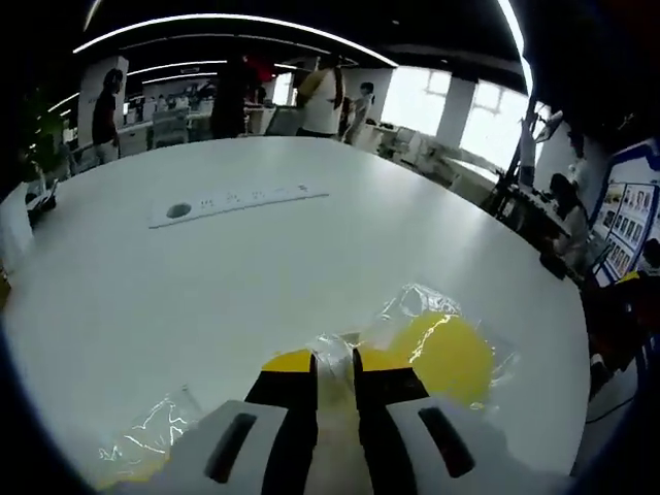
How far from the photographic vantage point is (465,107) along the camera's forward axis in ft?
10.75

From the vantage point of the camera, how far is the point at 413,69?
3737 mm

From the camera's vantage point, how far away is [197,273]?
0.17m

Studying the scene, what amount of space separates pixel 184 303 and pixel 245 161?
42.2 cm

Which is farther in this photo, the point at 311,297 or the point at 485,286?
the point at 485,286

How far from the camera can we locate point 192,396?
91 mm

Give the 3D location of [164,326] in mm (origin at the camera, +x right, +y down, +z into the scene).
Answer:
(-132, 61, 123)

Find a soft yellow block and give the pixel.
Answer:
[443, 356]

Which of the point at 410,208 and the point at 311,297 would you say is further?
the point at 410,208

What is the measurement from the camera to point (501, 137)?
2936 mm

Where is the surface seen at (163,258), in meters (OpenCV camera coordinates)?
(-0.178, 0.011, 0.177)

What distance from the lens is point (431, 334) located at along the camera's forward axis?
11.9 cm

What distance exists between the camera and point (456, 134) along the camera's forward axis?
143.74 inches

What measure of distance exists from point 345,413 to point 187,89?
6154 mm

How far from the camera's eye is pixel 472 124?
3.31 m

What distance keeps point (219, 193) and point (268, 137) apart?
604 mm

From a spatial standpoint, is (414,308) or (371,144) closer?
(414,308)

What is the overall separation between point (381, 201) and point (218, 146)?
21.81 inches
